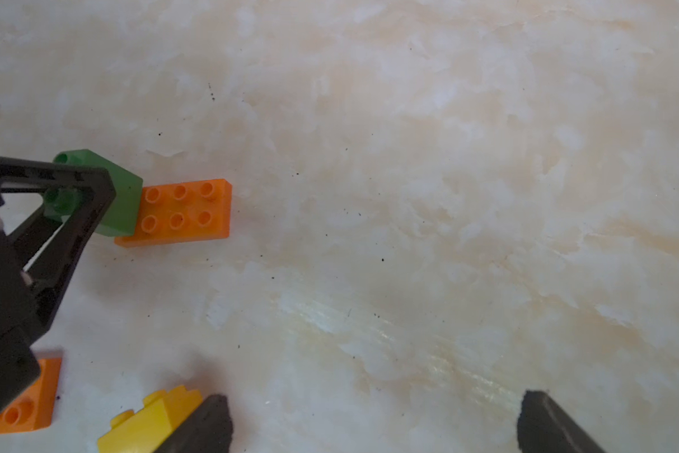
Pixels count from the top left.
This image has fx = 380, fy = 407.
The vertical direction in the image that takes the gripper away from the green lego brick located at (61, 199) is down.
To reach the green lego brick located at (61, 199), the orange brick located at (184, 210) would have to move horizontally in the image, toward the left.
